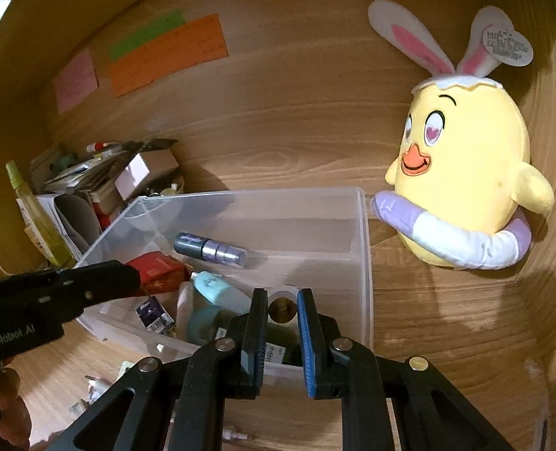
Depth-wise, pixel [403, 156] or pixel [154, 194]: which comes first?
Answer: pixel [403, 156]
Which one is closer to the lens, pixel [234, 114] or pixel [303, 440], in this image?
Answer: pixel [303, 440]
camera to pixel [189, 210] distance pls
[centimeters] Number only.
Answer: 26.3
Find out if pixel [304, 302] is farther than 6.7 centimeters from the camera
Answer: Yes.
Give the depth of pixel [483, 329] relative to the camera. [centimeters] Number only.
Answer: 14.3
